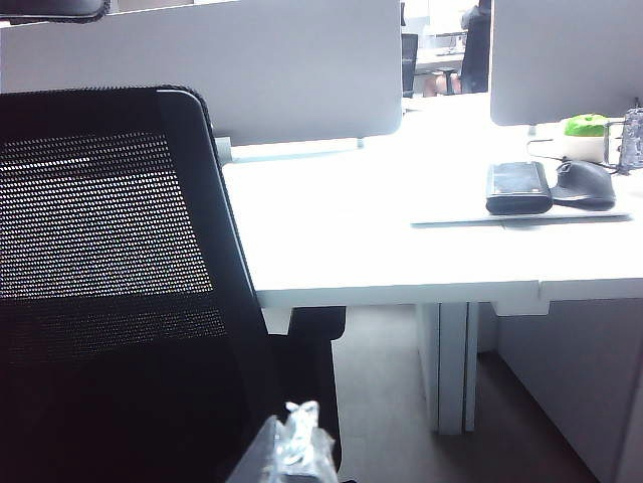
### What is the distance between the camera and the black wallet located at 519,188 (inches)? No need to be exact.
25 in.

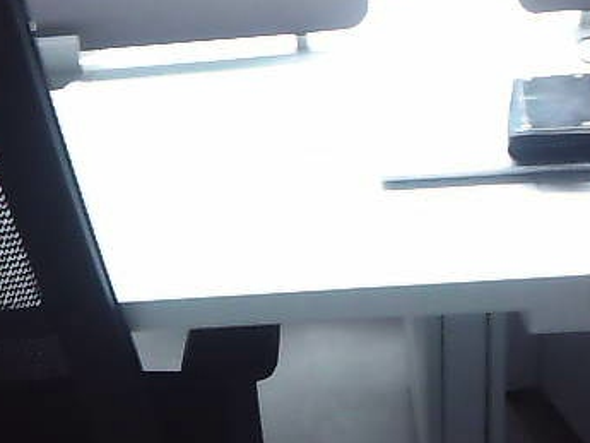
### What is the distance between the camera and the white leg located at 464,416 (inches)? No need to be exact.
48 in.

